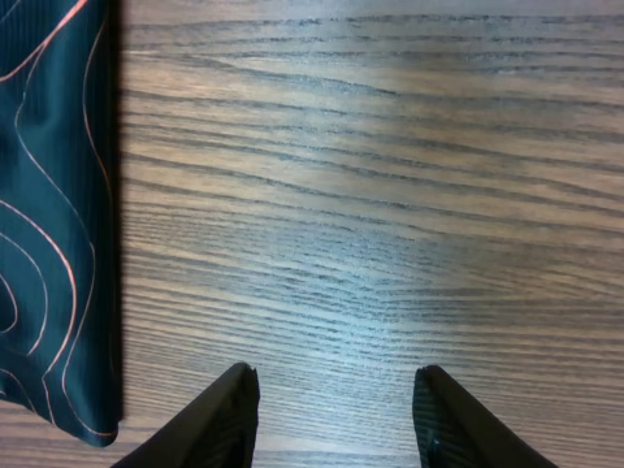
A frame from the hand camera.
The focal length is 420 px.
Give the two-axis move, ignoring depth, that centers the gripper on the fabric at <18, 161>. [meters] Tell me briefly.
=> The move is 0.110m left and 0.033m up.
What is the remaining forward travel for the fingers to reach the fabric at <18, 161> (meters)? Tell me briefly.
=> The fabric at <18, 161> is 0.070m ahead.
